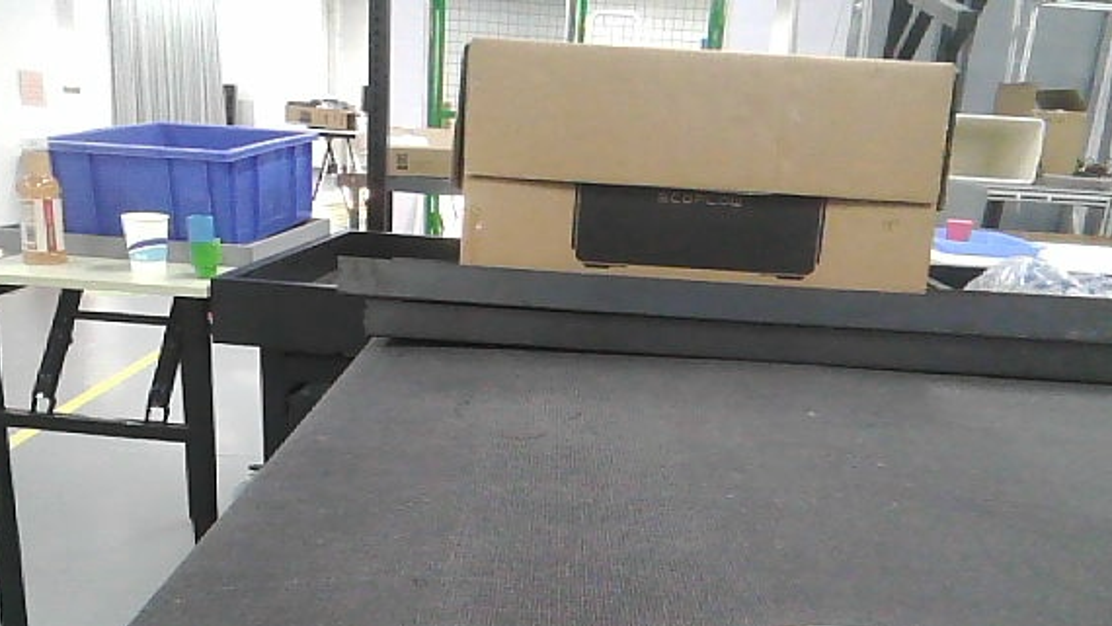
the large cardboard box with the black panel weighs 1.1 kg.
<question>Can I get the width of the box located at (691, 156)? Answer in a sentence.</question>
<answer>I'd estimate 0.21 meters.</answer>
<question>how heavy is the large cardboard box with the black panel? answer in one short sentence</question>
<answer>the large cardboard box weighs 1.1 kg.</answer>
<question>how long the box located at (691, 156) in real life
Answer in a sentence.</question>
<answer>I'd guess 0.47 meters.</answer>
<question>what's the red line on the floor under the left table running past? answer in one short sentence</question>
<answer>the line on the floor is yellow, not red, and it runs past the table's black legs.</answer>
<question>Which would the camera see as farther away: the box located at (691, 156) or the blue bin located at (184, 176)? Tell me briefly.</question>
<answer>Farther: the blue bin</answer>
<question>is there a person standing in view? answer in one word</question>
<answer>no</answer>
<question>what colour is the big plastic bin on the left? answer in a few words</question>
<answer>it's blue</answer>
